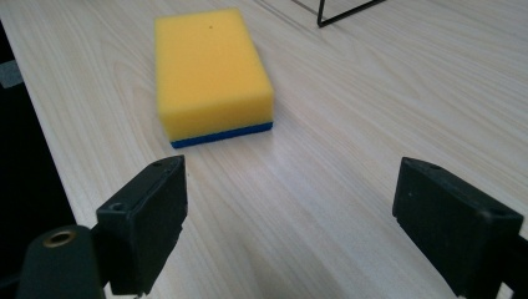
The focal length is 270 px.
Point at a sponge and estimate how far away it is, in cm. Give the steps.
Pixel: (214, 90)
Opposite edges: (157, 84), (263, 69)
Apparent size = sqrt((263 - 157)**2 + (84 - 69)**2) = 107 px
Real size ~ 6.7 cm
Distance from the camera = focal length * real size / apparent size = 270 * 6.7 / 107 = 16.9 cm
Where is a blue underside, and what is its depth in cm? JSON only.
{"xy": [253, 128], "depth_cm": 18.2}
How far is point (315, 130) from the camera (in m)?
0.188
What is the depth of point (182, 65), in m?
0.177
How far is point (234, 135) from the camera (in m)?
0.183
